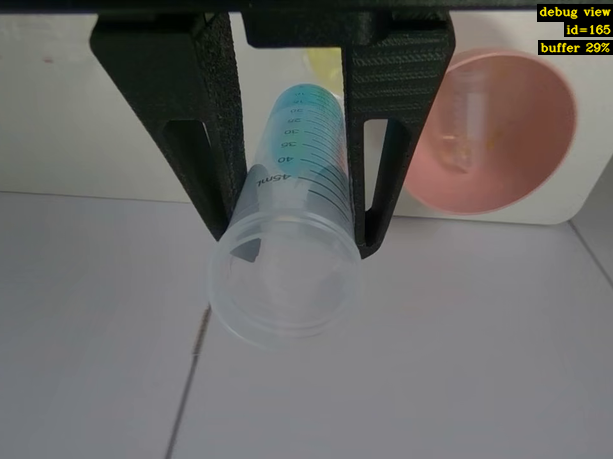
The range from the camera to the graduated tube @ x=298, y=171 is eleven centimetres.
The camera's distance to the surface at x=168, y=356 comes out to thirty-three centimetres.
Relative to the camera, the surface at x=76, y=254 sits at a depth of forty-one centimetres.
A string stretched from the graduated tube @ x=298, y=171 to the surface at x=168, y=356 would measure twenty-seven centimetres.
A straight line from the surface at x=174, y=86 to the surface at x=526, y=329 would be thirty-eight centimetres long.
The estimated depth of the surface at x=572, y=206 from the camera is forty-six centimetres.
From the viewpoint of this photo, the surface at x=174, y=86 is seven centimetres away.
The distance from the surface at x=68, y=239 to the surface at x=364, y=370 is thirty-two centimetres.
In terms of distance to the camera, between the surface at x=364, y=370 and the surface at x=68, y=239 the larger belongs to the surface at x=68, y=239.
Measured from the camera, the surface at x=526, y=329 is thirty-six centimetres away.
